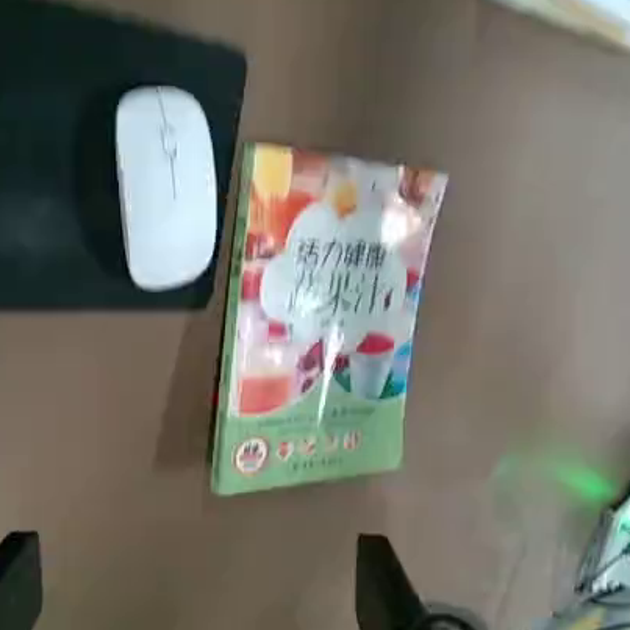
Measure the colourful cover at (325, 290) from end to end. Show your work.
Real size ≈ 24.1 cm
Edges: (295, 484), (347, 158)
Size in the image = sqrt((347 - 295)^2 + (484 - 158)^2) = 330 px
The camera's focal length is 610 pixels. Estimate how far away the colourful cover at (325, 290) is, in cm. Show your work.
Depth = focal length * real size / size in the image = 610 * 24.1 / 330 = 44.5 cm
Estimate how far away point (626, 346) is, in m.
0.743
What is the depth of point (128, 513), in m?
0.436
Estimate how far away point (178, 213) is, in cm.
34.9
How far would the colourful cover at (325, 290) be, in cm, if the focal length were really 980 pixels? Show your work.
Depth = focal length * real size / size in the image = 980 * 24.1 / 330 = 71.6 cm
